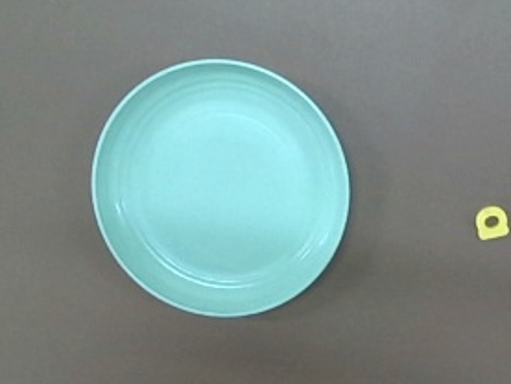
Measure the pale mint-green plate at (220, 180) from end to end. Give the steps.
True size ≈ 19.9 cm
Edges: (221, 60), (221, 316)
Size in pixels = 316 - 60 = 256 px
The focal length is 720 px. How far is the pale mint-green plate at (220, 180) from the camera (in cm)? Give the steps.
Depth = focal length * true size / size in pixels = 720 * 19.9 / 256 = 56.0 cm
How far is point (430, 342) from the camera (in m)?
0.597
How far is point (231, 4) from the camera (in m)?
0.540
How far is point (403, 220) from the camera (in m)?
0.575
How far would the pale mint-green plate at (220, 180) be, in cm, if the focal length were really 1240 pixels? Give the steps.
Depth = focal length * true size / size in pixels = 1240 * 19.9 / 256 = 96.4 cm
